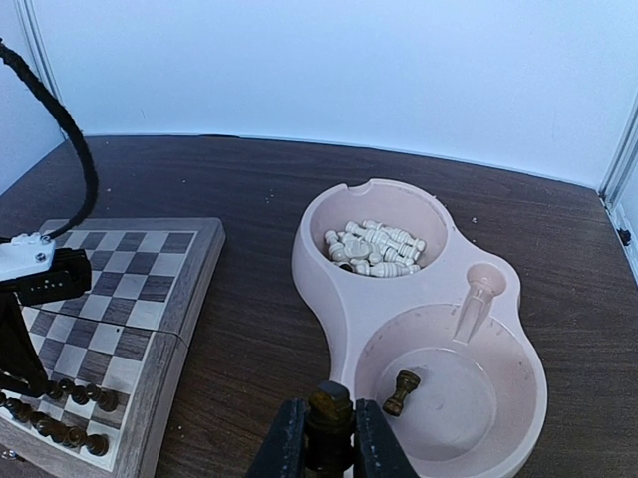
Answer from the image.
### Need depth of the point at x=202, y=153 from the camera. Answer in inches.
20.0 in

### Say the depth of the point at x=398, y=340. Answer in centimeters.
23.2 cm

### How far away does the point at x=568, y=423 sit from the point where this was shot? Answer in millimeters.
190 mm

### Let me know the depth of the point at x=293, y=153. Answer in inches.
19.2 in

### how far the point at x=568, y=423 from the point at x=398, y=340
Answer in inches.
6.5 in

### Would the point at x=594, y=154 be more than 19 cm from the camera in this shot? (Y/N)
Y

